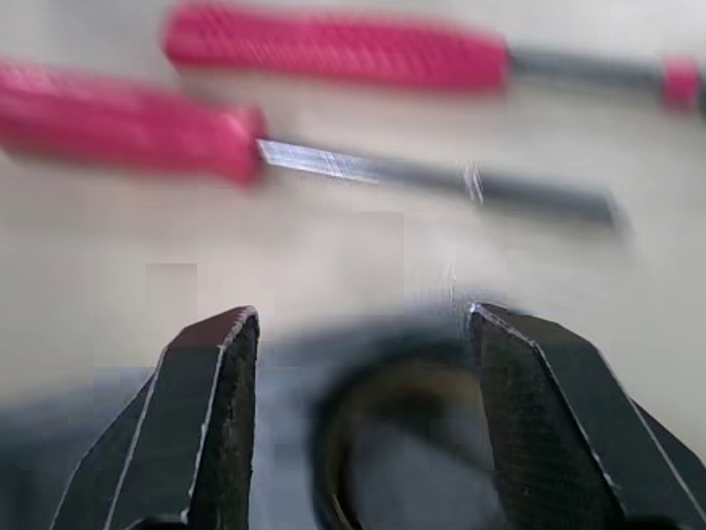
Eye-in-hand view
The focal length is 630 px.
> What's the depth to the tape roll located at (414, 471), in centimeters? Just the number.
11.4
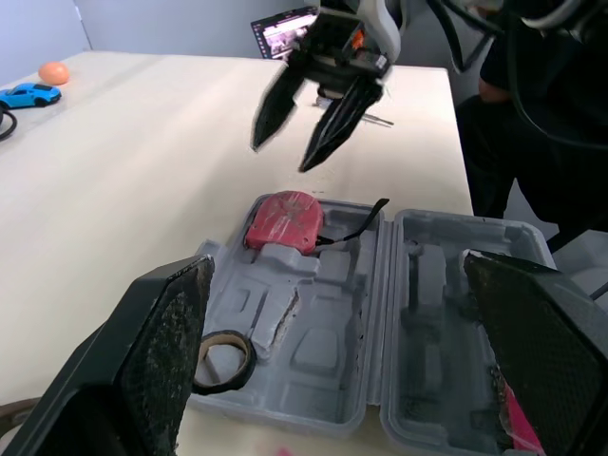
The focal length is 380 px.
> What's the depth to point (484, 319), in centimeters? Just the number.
9.4
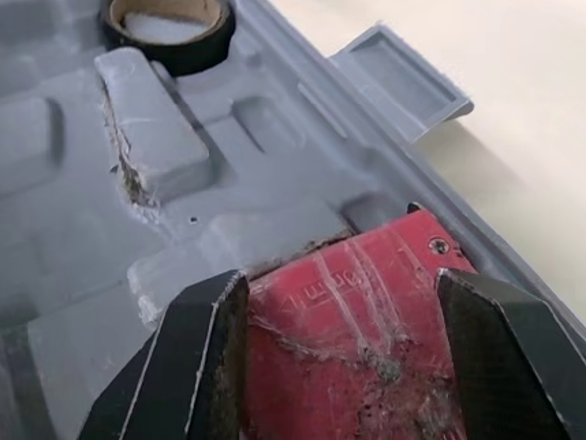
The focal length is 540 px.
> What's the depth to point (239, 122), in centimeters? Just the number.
15.7
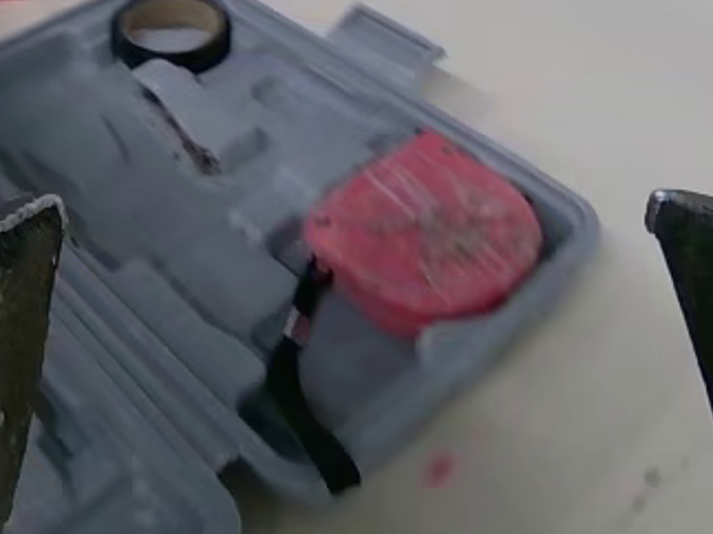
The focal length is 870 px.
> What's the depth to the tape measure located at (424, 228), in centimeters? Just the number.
24.1
